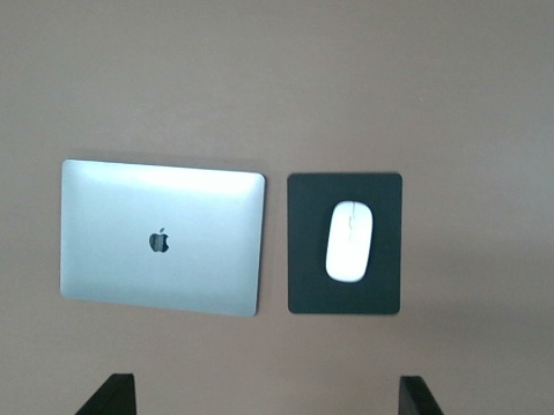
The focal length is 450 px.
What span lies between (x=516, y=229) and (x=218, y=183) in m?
0.432

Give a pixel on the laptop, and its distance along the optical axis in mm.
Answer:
(118, 237), 675 mm

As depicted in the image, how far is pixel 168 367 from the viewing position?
0.687 metres

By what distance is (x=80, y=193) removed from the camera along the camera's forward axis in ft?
2.227

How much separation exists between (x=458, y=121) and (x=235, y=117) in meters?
0.315

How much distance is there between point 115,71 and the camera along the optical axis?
671 mm

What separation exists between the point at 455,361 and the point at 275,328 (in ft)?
0.886

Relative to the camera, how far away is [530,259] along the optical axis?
2.038 feet

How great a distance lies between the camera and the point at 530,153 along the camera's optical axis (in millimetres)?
614

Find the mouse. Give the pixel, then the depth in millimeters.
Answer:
[347, 242], 625 millimeters

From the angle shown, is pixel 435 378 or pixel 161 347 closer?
pixel 435 378

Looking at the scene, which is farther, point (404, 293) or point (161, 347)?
point (161, 347)

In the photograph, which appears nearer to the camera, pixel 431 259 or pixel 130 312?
pixel 431 259

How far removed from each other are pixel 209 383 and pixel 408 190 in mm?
418

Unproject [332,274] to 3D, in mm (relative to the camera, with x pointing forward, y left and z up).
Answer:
(634, -79, -96)

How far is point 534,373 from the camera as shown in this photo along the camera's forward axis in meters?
0.629

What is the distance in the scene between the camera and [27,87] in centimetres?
68.6

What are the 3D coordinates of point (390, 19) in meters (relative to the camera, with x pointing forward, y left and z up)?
(0.625, -0.157, 0.260)

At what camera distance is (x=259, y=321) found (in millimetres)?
668
